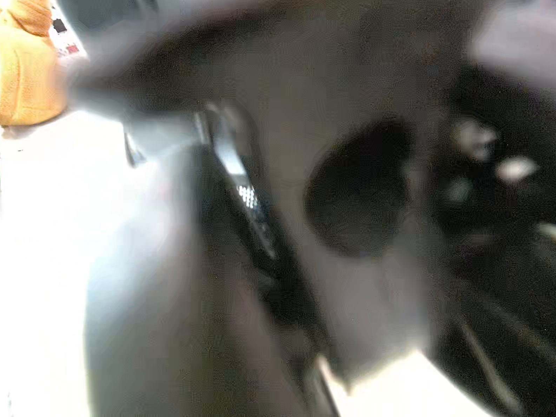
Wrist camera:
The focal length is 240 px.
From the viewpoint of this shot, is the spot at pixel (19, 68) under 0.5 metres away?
Yes
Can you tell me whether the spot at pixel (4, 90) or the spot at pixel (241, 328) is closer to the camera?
The spot at pixel (241, 328)
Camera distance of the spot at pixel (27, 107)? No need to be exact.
0.29 metres
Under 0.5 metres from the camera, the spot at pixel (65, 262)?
Yes
